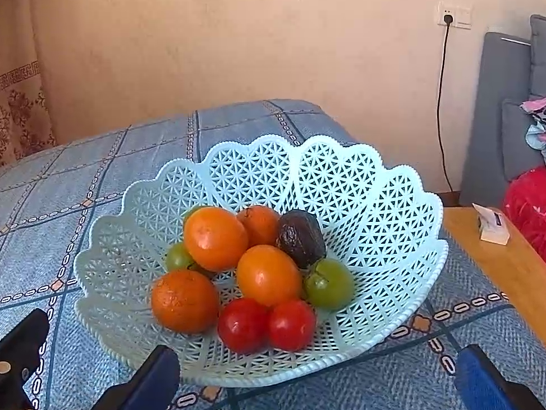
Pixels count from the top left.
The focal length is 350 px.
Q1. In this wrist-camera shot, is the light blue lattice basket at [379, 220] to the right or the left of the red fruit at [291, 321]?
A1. right

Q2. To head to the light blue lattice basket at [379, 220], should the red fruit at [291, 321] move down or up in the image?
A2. up

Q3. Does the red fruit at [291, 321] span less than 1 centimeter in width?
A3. nope

